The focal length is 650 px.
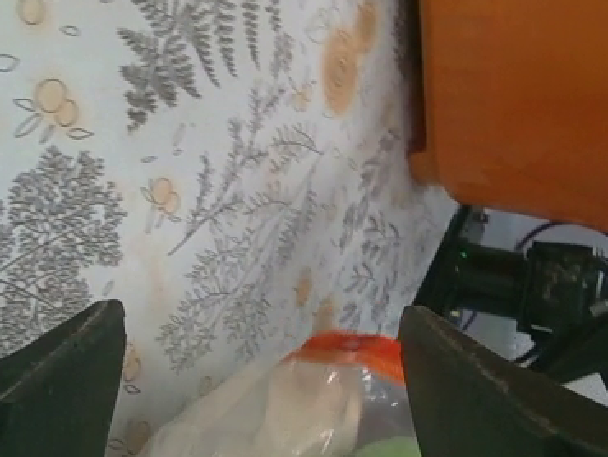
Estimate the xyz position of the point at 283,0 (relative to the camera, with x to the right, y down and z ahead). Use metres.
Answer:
(-0.009, -0.101, 0.289)

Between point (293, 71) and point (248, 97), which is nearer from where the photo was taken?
point (248, 97)

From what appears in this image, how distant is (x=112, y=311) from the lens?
0.444 feet

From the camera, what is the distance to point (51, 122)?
0.608 ft

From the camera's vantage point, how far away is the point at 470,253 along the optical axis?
1.932 feet

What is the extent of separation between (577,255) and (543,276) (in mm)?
32

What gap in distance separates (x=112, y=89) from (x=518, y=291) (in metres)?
0.444

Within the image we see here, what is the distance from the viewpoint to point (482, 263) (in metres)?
0.580

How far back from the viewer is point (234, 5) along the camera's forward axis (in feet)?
0.843

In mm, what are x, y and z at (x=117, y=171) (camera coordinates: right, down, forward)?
(-62, -19, 212)

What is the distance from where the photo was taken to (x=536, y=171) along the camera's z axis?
415 mm

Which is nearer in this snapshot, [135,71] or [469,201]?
[135,71]

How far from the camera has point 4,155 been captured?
17.2 cm

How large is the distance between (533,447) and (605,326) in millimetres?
231

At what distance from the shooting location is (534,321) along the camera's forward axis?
543 millimetres

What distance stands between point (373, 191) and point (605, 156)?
13.6 cm

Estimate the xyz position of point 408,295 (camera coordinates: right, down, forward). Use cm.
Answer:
(8.2, 5.3, 51.7)

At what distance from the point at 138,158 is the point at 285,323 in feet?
0.475

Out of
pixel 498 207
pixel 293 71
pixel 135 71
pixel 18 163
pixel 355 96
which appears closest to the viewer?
pixel 18 163

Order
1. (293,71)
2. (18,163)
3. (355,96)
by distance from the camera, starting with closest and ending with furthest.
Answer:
1. (18,163)
2. (293,71)
3. (355,96)

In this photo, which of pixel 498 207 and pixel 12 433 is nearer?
pixel 12 433

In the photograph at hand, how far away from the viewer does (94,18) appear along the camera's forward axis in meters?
0.194

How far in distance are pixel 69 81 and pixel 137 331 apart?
9.3cm
